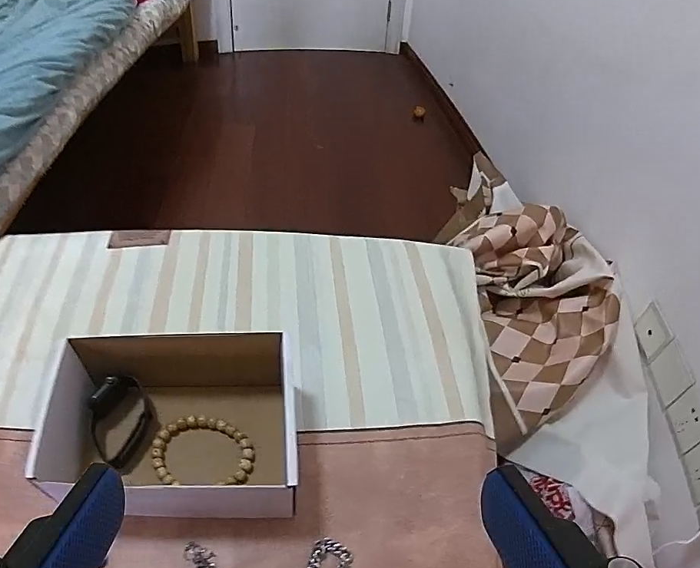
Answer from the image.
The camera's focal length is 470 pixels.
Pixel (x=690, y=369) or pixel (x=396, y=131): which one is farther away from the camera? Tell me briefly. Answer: Pixel (x=396, y=131) is further.
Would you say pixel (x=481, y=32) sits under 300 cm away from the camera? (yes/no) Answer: Yes.
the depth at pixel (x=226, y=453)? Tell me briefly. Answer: Estimated at 33.8 cm.
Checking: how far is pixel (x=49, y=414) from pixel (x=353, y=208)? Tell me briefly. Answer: It comes to 111.5 cm.
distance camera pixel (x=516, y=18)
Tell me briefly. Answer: Its depth is about 113.6 cm.
